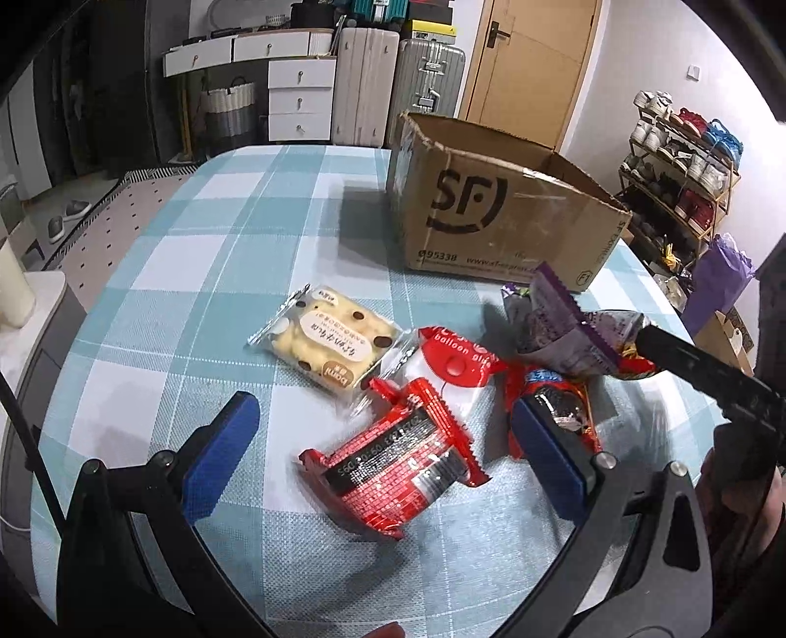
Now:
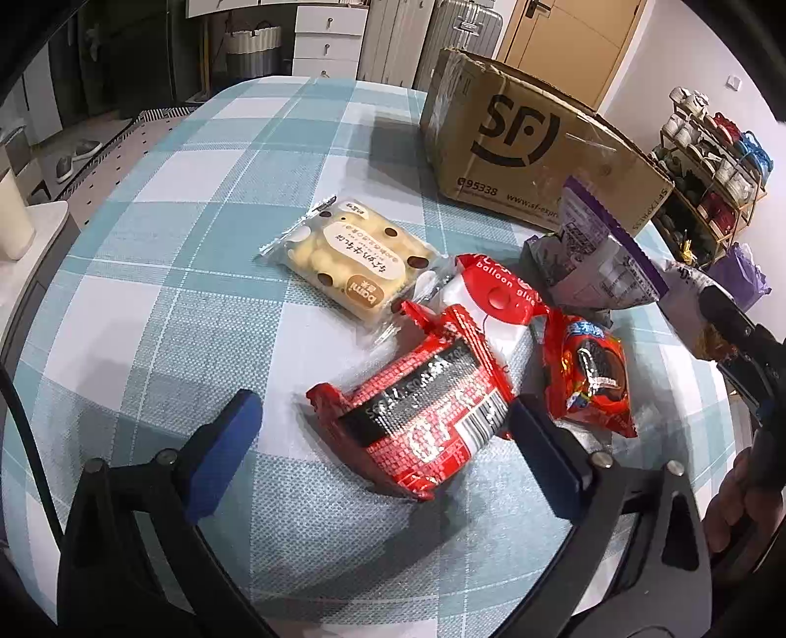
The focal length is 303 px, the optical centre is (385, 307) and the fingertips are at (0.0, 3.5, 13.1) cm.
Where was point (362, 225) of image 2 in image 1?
[333, 312]
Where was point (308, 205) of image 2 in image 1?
[287, 292]
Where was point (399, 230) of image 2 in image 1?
[365, 312]
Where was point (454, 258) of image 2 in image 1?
[417, 331]
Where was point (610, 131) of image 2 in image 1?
[558, 181]
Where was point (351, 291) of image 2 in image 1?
[326, 375]
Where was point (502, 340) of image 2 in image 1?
[460, 402]
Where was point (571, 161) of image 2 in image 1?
[523, 217]
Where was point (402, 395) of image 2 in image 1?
[370, 455]
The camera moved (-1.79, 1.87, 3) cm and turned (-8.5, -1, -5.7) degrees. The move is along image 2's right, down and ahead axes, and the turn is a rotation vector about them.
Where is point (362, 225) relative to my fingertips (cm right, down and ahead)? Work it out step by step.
Same point in image 1: (333, 312)
Lens distortion: small
Without the rotation = (333, 312) rotated by (8.5, 1, 5.7) degrees = (340, 262)
Parallax in y = 262 − 225 = 37 px
Pixels from centre = 262 − 307 = -45 px
Depth = (focal length × move down − pixels from centre × move ahead) / parallax = (303 × 1.87 − (-45) × 3) / 37 = (566.61 − (-135)) / 37 = 701.61 / 37 = 19.0 cm
Right of the camera ≈ -1.5 cm
Down from the camera ≈ -5.3 cm
From the fingertips = (right, down, depth) − fingertips = (-1.5, -5.3, 19.0) − (0.0, 3.5, 13.1) = (-1.5, -8.8, 5.9) cm
Between the fingers? no
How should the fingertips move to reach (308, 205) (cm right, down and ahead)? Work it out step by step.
Same point in image 1: (287, 292)
Lens distortion: too large to triangulate
Depth ≈ 21.4 cm
Right of the camera ≈ -5.8 cm
Down from the camera ≈ -7.7 cm
From the fingertips = (right, down, depth) − fingertips = (-5.8, -7.7, 21.4) − (0.0, 3.5, 13.1) = (-5.8, -11.2, 8.3) cm
Between the fingers? no
